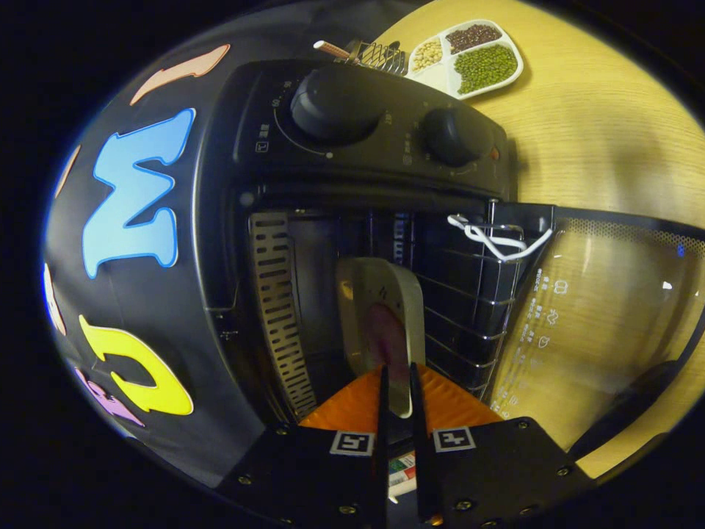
From where the picture was taken, the spot at pixel [576, 289] is about 0.083 m away.
The distance from the oven at [360, 147] to the spot at pixel [390, 170] is 0.016 m.
The distance between the lens and the spot at pixel [454, 114] is 0.080 m.
Measured from the camera, the spot at pixel [390, 170] is 0.088 m away.
